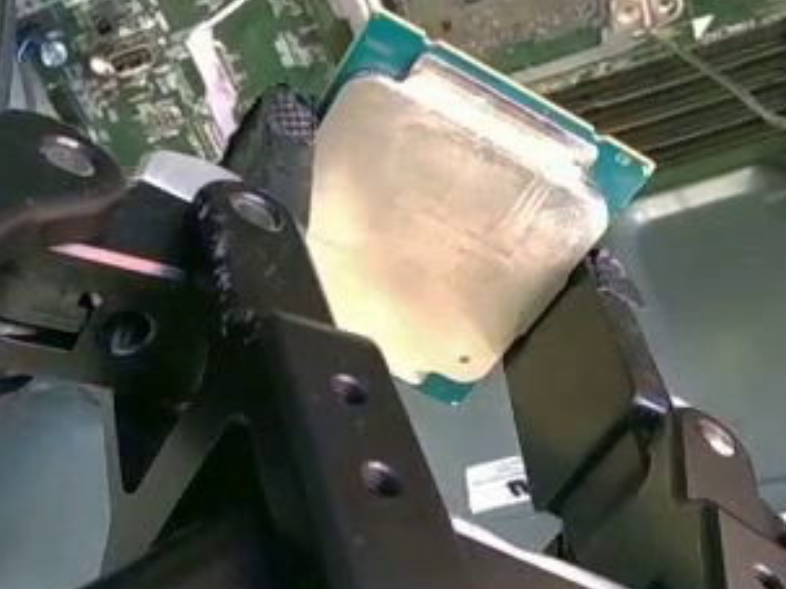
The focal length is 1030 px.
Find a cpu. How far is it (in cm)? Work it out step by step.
Pixel: (450, 229)
Endpoints: (312, 145), (561, 290)
Apparent span = sqrt((561 - 312)**2 + (290 - 145)**2) = 288 px
Real span ~ 4.2 cm
Depth = focal length * real span / apparent span = 1030 * 4.2 / 288 = 15.0 cm
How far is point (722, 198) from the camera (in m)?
0.338
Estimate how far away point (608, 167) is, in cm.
14.0
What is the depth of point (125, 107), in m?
0.329
